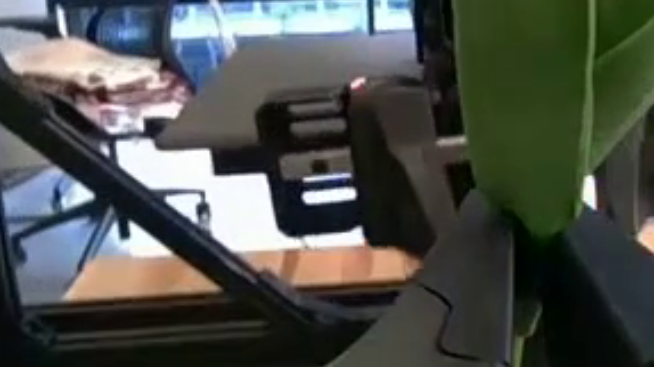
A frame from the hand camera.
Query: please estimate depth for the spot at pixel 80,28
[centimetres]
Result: Approx. 296.3 centimetres
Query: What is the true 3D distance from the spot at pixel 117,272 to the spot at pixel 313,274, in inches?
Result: Approx. 7.0 inches
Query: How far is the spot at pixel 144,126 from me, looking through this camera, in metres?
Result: Approx. 2.366 metres
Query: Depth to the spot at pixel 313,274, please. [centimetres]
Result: Approx. 67.6 centimetres
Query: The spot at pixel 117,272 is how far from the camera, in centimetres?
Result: Approx. 71.8 centimetres
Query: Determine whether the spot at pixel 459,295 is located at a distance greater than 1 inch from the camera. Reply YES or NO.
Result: YES
